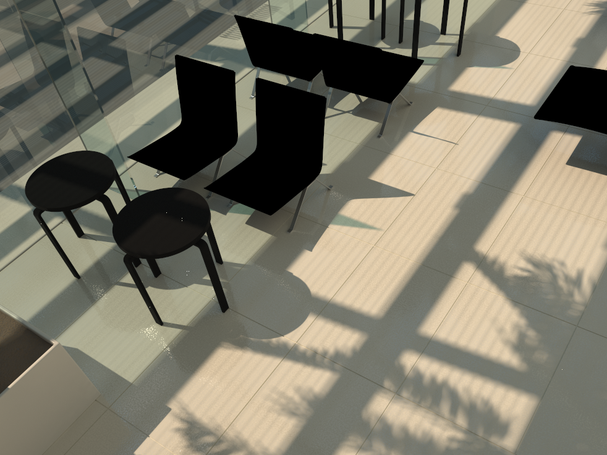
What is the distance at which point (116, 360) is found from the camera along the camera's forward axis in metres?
3.90

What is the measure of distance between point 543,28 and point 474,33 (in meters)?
0.78

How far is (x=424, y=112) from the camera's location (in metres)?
5.81

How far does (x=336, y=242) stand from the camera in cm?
458

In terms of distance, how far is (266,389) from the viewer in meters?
3.59

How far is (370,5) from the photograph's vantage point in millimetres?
7275

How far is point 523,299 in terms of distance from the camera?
13.0 feet

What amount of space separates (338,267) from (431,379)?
4.08ft

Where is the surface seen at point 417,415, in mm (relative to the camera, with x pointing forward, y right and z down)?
(3344, 744, 1209)

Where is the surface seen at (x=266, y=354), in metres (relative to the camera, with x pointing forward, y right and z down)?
(3.81, -0.27, 0.91)

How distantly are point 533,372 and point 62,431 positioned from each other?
3212 mm

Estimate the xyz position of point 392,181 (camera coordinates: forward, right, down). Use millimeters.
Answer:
(5076, 809, -409)

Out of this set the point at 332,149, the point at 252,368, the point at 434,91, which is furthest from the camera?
the point at 434,91

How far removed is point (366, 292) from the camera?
13.6ft

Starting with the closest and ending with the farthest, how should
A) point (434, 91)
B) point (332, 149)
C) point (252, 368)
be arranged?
1. point (252, 368)
2. point (332, 149)
3. point (434, 91)

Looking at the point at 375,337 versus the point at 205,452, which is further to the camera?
the point at 375,337

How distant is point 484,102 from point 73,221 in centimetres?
417

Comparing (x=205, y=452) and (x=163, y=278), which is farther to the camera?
(x=163, y=278)

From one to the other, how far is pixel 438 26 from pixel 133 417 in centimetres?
582

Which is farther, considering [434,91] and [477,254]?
[434,91]

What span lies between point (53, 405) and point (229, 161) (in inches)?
116

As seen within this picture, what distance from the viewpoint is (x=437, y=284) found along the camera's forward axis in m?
4.13

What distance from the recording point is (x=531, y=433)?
3180 mm
